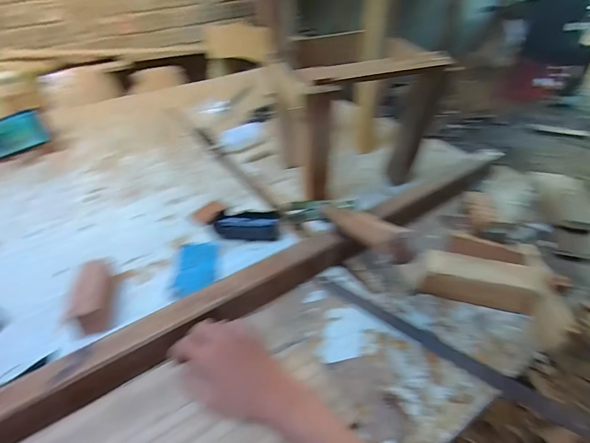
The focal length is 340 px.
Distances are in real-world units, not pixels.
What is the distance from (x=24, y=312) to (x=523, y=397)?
4.205 feet

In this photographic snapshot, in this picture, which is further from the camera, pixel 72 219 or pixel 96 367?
pixel 72 219

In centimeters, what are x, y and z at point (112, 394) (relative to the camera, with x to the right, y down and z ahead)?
(-18.6, 17.6, 34.4)

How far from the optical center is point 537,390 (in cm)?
103.0

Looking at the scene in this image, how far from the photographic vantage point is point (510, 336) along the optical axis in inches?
15.39

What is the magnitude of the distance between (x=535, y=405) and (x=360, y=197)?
948mm

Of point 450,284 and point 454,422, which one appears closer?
point 454,422

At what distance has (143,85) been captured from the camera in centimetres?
178.2

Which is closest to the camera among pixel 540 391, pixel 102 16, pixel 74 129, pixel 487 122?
pixel 74 129

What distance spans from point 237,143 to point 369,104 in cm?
29.9

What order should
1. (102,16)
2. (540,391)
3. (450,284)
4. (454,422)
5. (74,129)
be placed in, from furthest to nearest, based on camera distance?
(102,16) → (540,391) → (74,129) → (450,284) → (454,422)

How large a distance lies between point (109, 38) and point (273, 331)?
2.10 metres

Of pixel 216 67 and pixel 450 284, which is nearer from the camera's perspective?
pixel 450 284

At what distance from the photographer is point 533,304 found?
1.280 feet

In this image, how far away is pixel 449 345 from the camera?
0.39 metres

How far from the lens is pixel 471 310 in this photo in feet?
1.38

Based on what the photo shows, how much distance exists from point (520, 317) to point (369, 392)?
0.21 metres

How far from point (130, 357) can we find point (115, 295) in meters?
0.12

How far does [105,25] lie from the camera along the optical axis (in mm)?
1818

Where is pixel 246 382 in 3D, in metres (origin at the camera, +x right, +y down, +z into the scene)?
(-0.048, 0.159, 0.334)

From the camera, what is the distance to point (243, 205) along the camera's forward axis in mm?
588

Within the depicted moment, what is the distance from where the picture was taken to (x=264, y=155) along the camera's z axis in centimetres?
74.2

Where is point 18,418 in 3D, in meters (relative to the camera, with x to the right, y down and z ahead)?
(-0.256, 0.183, 0.312)
